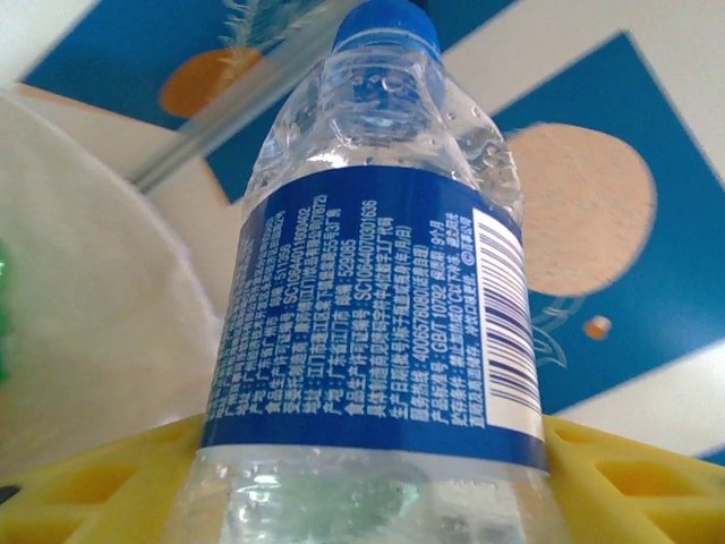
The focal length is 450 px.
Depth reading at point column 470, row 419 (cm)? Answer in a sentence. The camera sees point column 470, row 419 at a depth of 6.0 centimeters.
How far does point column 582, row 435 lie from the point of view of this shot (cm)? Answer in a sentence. The distance between the lens and point column 582, row 435 is 7.9 centimeters.
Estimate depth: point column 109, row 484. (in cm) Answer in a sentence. As far as I can tell, point column 109, row 484 is 7.2 centimeters from the camera.
